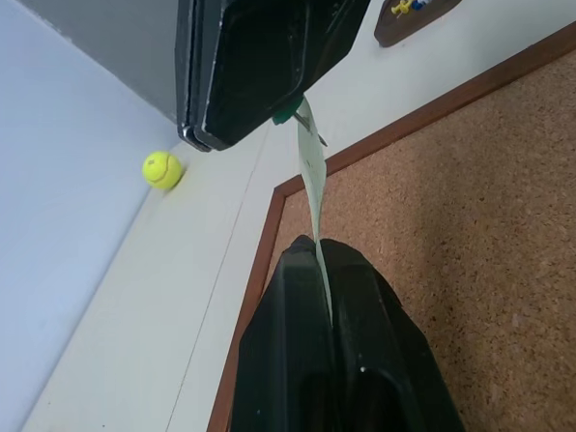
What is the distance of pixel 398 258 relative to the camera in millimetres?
186

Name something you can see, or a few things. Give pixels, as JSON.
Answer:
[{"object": "green note", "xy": [310, 159]}, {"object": "dark green pushpin", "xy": [287, 112]}]

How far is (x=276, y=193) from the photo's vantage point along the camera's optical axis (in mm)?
325

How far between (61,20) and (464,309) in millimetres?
889

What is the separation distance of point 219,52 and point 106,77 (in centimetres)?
89.4

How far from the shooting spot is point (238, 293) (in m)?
0.303

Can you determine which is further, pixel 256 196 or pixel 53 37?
pixel 53 37

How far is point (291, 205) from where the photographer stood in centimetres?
30.0

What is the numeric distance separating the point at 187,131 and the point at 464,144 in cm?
16.8

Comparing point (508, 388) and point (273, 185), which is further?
point (273, 185)

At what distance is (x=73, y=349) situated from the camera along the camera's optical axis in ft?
1.803

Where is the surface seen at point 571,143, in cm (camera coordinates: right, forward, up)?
(11.5, 15.3, 2.9)

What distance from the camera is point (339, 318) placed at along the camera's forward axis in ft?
0.208

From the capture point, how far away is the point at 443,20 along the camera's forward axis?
0.303 meters

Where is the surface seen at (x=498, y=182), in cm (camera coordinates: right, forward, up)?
(9.4, 16.9, 1.5)

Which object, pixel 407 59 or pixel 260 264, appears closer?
pixel 260 264

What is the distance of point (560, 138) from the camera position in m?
0.159
